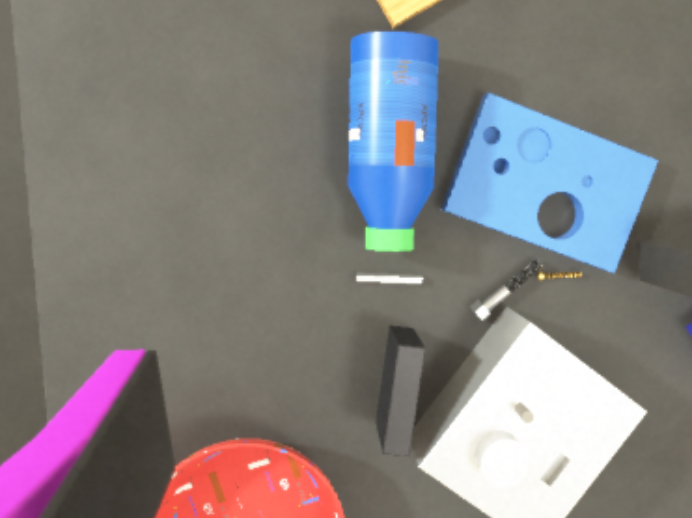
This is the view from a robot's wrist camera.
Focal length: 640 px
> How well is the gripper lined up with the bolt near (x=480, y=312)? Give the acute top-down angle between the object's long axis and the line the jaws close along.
Around 37°.
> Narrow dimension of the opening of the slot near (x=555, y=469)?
Around 0.009m.
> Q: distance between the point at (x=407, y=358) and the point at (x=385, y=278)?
Around 0.063m.
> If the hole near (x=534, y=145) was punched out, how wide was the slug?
Around 0.023m.
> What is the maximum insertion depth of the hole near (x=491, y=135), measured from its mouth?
Around 0.008m.
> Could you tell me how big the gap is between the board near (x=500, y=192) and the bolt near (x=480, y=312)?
Around 0.009m.
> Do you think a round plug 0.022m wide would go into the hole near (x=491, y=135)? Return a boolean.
False
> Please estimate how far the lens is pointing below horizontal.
Around 83°.
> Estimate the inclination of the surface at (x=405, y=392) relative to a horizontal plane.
Around 0°.
